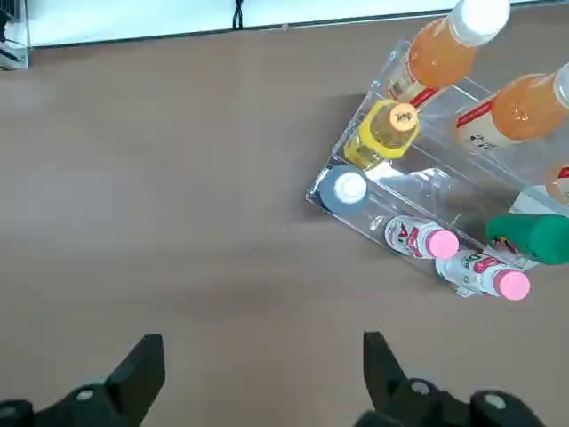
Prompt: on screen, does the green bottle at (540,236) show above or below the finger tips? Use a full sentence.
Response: In the picture, the green bottle at (540,236) is above the finger tips.

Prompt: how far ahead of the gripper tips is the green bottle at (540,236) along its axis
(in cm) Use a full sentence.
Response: The approach-axis offset between the TCP and the green bottle at (540,236) is 27.8cm.

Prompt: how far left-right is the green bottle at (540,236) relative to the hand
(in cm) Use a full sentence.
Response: Laterally, the green bottle at (540,236) lies away from the gripper tips by 32.9cm to the right.

